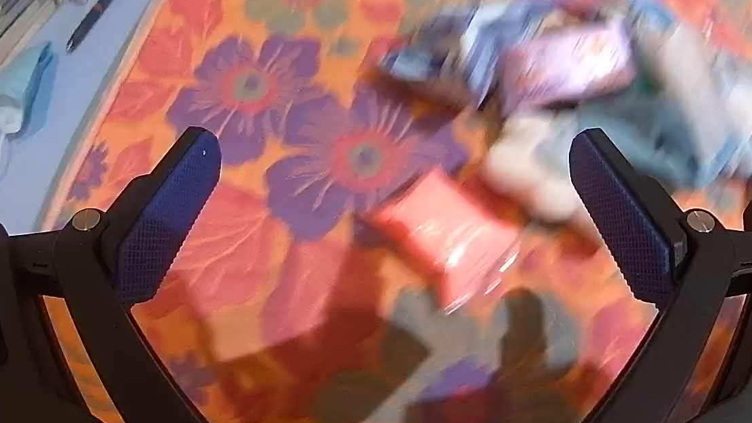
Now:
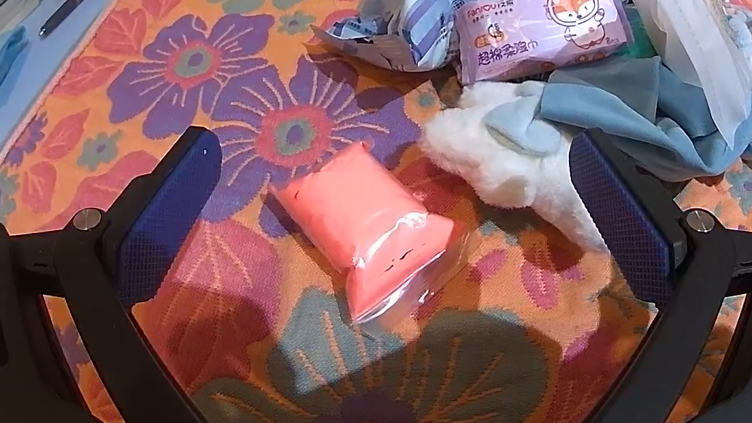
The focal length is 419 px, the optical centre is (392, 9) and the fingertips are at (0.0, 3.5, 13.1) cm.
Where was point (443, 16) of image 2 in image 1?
[491, 57]
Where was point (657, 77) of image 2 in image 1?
[657, 112]
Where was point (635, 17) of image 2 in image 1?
[640, 57]
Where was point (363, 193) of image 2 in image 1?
[449, 216]
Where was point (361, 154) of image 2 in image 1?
[437, 179]
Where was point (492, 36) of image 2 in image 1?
[531, 75]
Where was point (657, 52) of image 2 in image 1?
[657, 90]
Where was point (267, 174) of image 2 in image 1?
[347, 196]
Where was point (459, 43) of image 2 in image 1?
[502, 79]
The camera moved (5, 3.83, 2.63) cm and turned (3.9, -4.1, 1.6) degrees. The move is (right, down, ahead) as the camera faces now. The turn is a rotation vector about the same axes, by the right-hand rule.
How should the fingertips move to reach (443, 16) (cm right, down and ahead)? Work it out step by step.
Match in image 1: (491, 57)
Lens distortion: small
With the camera's turn undone = (491, 57) rotated by (-3.9, 4.1, -1.6) degrees = (526, 84)
Shift in x = 526 − 443 = 83 px
Pixels from centre = 526 − 392 = 134 px
Depth = (focal length × move right − pixels from centre × move ahead) / shift = (419 × 5 − 134 × 2.63) / 83 = (2095 − 352.42) / 83 = 1742.58 / 83 = 21.0 cm
Right of the camera = (x − centre x) × depth / focal length = (443 − 392) × 21.0 / 419 = 2.6 cm
Down from the camera = (y − centre y) × depth / focal length = (16 − 9) × 21.0 / 419 = 0.4 cm
From the fingertips = (right, down, depth) − fingertips = (2.6, 0.4, 21.0) − (0.0, 3.5, 13.1) = (2.6, -3.1, 7.9) cm
Between the fingers? no
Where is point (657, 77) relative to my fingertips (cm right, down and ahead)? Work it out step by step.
Match in image 1: (657, 112)
Lens distortion: too large to triangulate
Depth ≈ 15.6 cm
Right of the camera ≈ 11.7 cm
Down from the camera ≈ 3.0 cm
From the fingertips = (right, down, depth) − fingertips = (11.7, 3.0, 15.6) − (0.0, 3.5, 13.1) = (11.7, -0.5, 2.5) cm
Between the fingers? no
